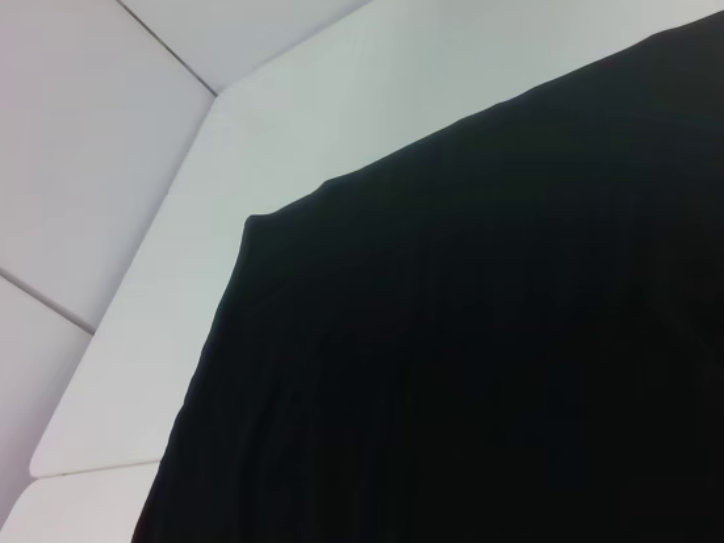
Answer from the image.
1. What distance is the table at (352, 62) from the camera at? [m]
Roughly 0.881 m.
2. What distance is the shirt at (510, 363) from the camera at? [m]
Roughly 0.464 m.
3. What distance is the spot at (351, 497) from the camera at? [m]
Roughly 0.485 m.
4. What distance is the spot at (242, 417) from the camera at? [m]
Roughly 0.608 m.
